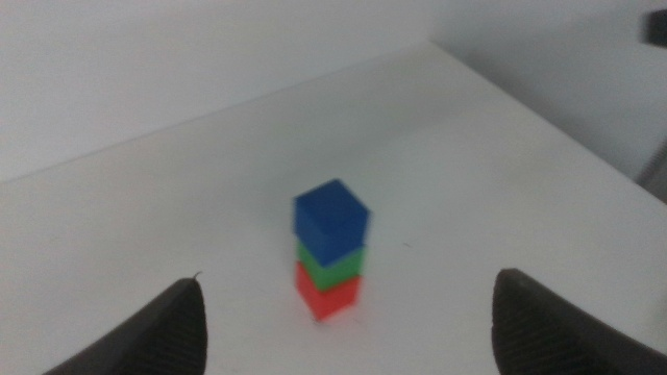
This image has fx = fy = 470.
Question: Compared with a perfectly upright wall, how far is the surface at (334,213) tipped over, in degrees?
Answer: 86°

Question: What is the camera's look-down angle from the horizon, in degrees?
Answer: 49°

